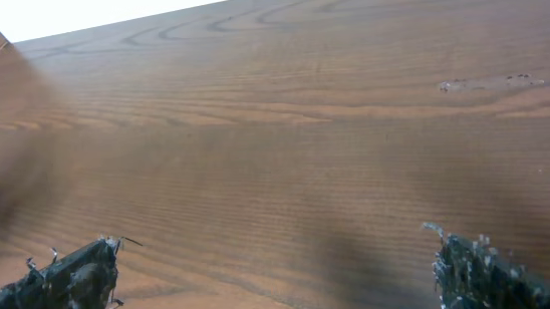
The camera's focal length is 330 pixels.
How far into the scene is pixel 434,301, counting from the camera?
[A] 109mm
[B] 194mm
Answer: B
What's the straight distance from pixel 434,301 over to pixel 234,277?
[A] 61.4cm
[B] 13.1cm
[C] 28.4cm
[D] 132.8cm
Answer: B
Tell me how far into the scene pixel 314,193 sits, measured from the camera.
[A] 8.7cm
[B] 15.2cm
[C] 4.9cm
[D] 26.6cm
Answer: D
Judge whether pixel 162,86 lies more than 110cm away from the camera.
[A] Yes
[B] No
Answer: B
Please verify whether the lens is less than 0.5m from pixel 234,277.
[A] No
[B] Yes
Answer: B
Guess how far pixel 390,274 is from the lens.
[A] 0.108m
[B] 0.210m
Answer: B
